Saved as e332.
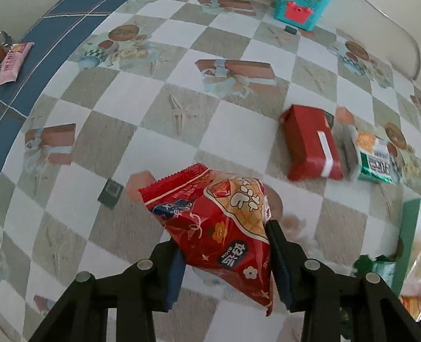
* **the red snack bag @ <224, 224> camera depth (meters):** 0.088
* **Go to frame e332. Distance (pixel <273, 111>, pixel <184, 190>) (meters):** 0.162
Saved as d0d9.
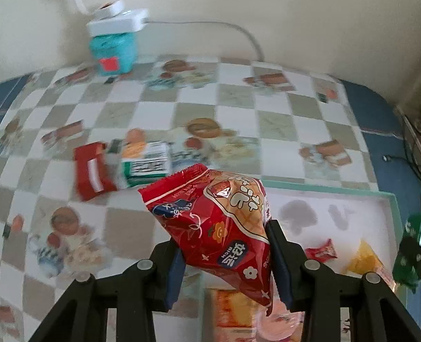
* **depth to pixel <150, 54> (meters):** 0.410
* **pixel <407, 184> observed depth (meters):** 0.291
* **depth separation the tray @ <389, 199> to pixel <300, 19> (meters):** 0.070
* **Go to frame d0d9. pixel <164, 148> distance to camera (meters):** 0.265
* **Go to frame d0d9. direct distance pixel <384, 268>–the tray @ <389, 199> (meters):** 0.129
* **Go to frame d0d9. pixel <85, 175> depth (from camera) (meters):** 0.238
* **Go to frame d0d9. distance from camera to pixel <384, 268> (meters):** 0.178
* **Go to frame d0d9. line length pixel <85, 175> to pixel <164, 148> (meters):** 0.111
